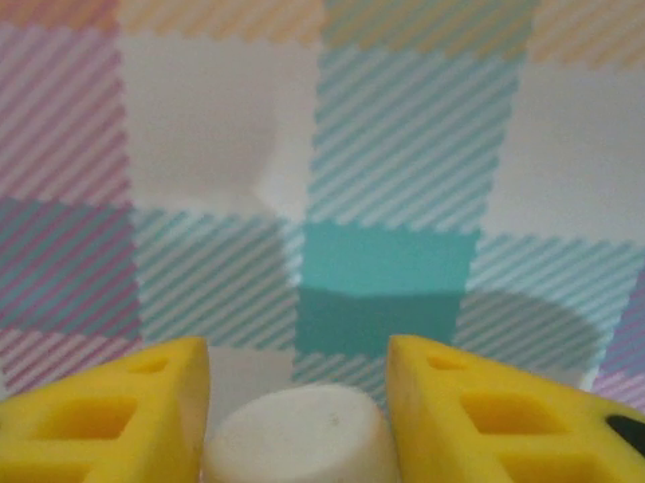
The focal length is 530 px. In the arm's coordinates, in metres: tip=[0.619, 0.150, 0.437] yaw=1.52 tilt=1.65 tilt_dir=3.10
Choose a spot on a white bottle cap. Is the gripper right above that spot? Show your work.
White bottle cap: at (298, 438)
Spot straight below the gripper: (294, 385)
Error right in the image ≈ 0.001 m
Error up in the image ≈ -0.010 m
Image right, in the arm's axes = (cos(yaw), sin(yaw)) = (cos(1.52), sin(1.52)) = (0.051, 0.999)
Image up, in the arm's axes = (-sin(yaw), cos(yaw)) = (-0.999, 0.051)
Move = error right × image right + error up × image up = 0.001 × (0.051, 0.999) + (-0.010) × (-0.999, 0.051) = (0.010, 0.000) m
Goal = tip + move = (0.619, 0.150) + (0.010, 0.000) = (0.629, 0.150) m
Distance to move = √(0.010² + 0.000²) = 0.010 m
Lined up (within 0.02 m)? 0.010 < 0.02, so yes
